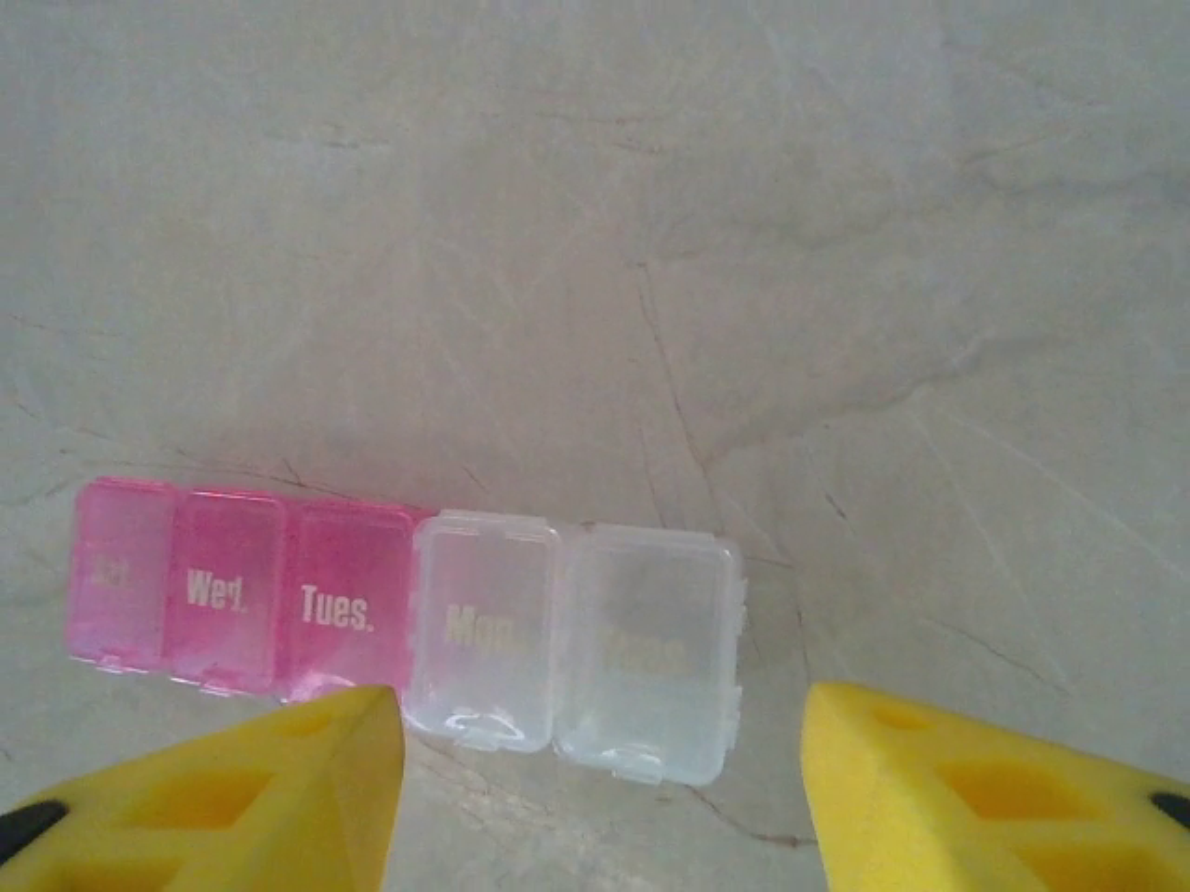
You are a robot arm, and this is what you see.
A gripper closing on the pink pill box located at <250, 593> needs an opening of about 3.9 centimeters.
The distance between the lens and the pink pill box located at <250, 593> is 14.4 centimeters.
